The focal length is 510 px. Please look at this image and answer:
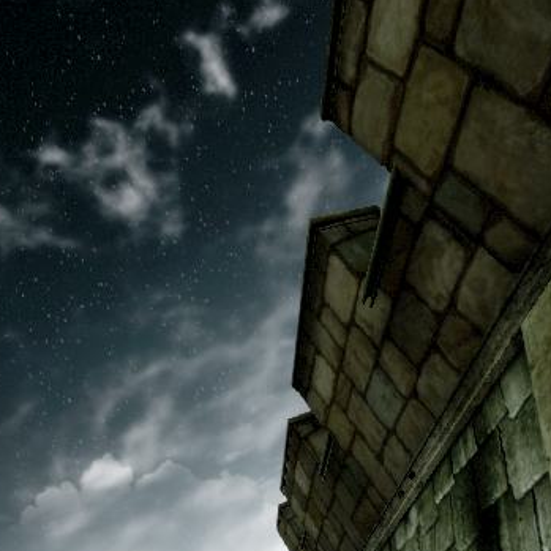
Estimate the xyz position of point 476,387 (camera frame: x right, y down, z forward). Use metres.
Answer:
(1.21, 0.67, 2.86)

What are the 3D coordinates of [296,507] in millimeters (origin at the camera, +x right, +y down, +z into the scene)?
(397, 3923, 8352)

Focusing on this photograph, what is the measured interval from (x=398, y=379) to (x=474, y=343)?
1.06 m

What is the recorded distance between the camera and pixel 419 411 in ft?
12.5

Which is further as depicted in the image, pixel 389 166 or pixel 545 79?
pixel 389 166

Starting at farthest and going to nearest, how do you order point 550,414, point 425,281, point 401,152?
point 425,281 > point 401,152 > point 550,414

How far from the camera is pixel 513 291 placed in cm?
248

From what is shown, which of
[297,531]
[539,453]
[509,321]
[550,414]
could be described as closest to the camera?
[550,414]

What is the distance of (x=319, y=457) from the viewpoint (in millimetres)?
6666

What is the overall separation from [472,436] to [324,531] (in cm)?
544

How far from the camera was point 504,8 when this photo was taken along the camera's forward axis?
6.83 ft

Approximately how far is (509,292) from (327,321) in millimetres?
2301

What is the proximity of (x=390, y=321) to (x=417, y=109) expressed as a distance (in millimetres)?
1603

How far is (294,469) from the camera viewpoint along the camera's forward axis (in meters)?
7.61

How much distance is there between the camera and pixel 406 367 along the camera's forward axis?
3.74m

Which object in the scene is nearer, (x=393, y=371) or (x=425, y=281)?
(x=425, y=281)

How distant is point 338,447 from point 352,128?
3700 millimetres

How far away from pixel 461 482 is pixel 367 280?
158 centimetres

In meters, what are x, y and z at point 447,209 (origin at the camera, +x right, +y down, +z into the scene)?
(0.99, -0.37, 2.79)

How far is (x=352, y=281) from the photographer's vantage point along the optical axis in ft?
13.2

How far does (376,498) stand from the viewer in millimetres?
5153

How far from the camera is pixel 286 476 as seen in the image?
26.7 feet
